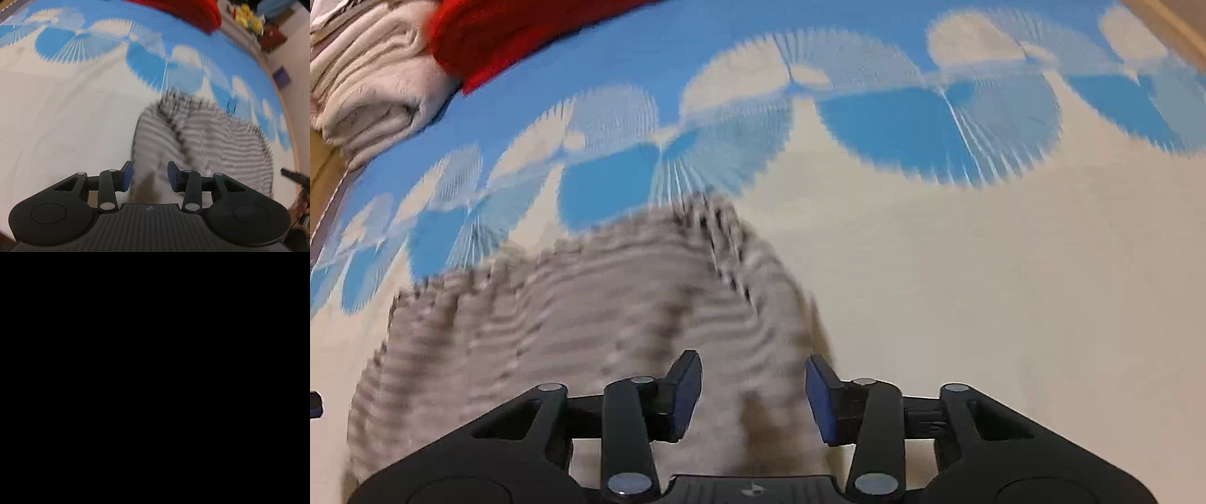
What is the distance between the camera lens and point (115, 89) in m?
0.30

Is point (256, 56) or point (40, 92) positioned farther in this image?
point (256, 56)

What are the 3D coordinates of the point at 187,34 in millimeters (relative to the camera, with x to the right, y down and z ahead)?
(173, -453, 566)

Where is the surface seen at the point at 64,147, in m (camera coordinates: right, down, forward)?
(-0.153, 0.031, 0.219)

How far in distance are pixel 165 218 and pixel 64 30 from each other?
511 millimetres

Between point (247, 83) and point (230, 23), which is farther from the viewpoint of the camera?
point (230, 23)

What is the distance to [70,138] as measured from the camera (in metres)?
0.23

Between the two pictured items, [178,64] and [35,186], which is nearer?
[35,186]

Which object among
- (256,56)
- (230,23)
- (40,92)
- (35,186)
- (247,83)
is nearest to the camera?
(35,186)

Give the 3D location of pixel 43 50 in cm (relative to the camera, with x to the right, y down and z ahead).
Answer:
(-28.9, -21.3, 26.1)

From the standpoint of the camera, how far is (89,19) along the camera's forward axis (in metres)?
0.37

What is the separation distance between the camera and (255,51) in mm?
1096

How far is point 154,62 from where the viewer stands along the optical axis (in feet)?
1.26

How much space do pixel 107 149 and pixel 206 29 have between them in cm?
83.9

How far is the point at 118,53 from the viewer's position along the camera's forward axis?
13.54 inches

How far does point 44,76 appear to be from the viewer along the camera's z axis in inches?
9.59

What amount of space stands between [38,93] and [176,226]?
0.33 metres

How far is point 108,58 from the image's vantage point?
1.071 feet

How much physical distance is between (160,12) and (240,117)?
0.65 m

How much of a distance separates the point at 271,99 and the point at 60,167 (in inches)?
47.50

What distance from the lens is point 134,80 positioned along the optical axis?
1.087 feet

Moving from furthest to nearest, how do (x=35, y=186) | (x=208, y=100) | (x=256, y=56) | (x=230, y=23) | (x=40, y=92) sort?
(x=256, y=56) → (x=230, y=23) → (x=208, y=100) → (x=40, y=92) → (x=35, y=186)

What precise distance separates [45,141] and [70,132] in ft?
0.17
